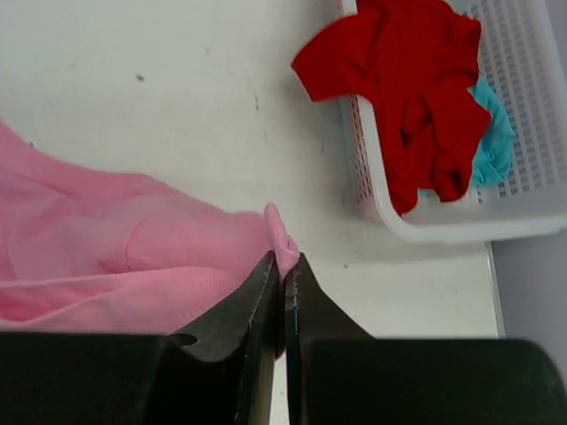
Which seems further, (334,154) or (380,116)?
(334,154)

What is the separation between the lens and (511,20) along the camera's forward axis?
19.60 inches

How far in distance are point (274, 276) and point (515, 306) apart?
49.9cm

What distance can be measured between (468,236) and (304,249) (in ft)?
0.499

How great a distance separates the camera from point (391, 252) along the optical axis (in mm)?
458

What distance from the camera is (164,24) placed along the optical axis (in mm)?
423

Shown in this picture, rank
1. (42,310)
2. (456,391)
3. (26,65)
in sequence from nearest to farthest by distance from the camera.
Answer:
(456,391), (42,310), (26,65)

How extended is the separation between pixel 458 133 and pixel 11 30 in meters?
0.442

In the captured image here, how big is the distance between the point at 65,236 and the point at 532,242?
19.32 inches

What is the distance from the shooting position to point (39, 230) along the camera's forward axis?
329 millimetres

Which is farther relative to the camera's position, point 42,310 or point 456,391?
point 42,310

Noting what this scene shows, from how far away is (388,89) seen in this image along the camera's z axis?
409mm

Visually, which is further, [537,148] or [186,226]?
[537,148]

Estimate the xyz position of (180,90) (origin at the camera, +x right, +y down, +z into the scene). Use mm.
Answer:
(-97, -116, 415)

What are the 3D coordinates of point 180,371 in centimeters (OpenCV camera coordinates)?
(-0.9, 1.3, 3.6)

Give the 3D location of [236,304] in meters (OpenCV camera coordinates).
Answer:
(-0.010, 0.021, 0.097)

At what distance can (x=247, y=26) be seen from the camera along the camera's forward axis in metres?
0.454

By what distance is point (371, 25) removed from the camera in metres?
0.363

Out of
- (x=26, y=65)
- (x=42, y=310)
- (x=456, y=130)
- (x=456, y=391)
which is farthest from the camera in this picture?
(x=456, y=130)

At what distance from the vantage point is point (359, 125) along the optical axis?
14.59 inches

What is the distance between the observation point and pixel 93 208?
34.2 centimetres

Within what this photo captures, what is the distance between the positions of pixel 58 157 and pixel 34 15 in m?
0.130

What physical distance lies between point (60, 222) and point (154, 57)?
0.593 ft
